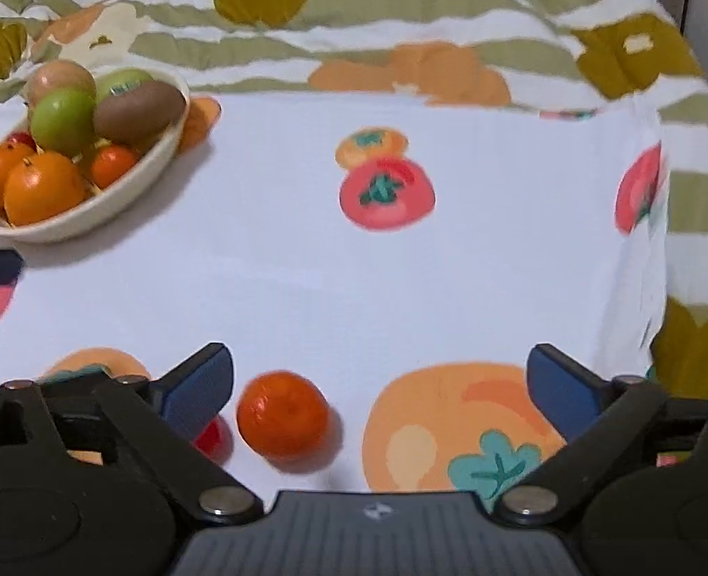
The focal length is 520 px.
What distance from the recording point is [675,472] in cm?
5.8

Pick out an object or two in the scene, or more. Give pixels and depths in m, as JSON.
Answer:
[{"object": "striped quilt", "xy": [367, 3], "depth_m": 0.770}, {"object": "cream bowl", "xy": [88, 214], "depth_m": 0.298}, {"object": "loose mandarin", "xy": [283, 412], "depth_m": 0.209}, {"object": "worktop", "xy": [297, 286], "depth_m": 0.282}]

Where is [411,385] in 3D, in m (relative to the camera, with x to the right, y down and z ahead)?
(0.027, 0.046, 0.240)

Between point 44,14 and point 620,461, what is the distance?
1.531 meters

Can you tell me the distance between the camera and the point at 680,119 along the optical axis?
50.4 cm

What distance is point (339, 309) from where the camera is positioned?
0.270m

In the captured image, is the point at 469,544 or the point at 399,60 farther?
the point at 399,60

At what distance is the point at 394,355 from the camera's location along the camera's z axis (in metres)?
0.250

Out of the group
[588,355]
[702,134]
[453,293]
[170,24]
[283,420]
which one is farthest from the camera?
[170,24]

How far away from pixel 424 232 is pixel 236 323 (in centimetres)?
11.7

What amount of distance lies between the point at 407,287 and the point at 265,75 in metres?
0.592

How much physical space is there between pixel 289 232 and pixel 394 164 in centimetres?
8.4

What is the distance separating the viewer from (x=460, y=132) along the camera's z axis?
34.2 cm

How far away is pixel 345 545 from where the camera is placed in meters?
0.053

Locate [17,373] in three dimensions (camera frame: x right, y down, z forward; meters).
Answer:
(-0.207, 0.058, 0.268)

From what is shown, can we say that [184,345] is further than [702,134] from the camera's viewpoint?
No

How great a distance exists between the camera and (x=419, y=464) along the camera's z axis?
0.217 m

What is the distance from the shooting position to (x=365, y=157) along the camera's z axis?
1.107ft
